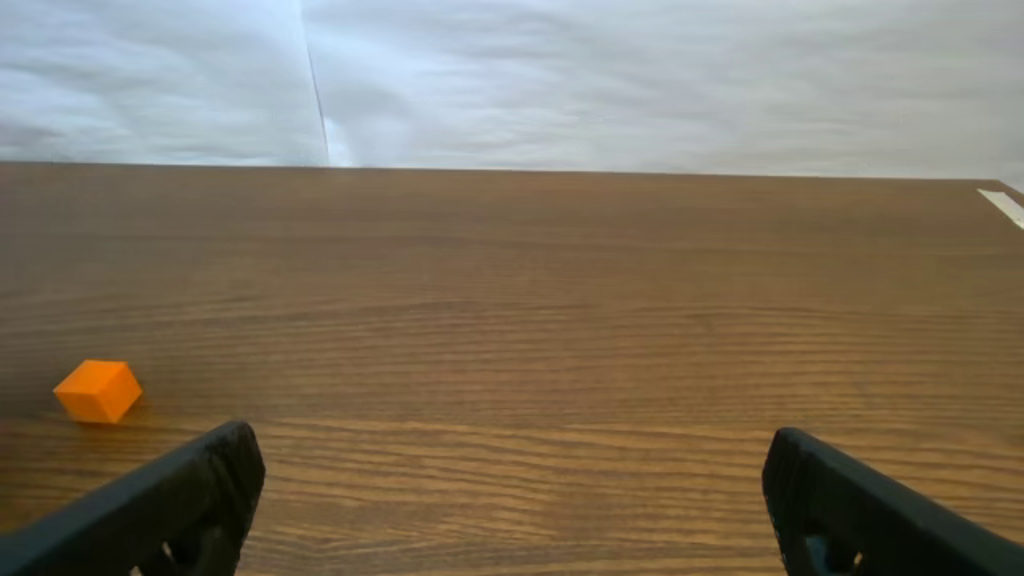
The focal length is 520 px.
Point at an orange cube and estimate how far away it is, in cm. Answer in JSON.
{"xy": [98, 392], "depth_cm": 29.8}
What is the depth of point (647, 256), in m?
0.466
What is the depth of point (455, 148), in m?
0.602
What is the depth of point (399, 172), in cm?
60.8
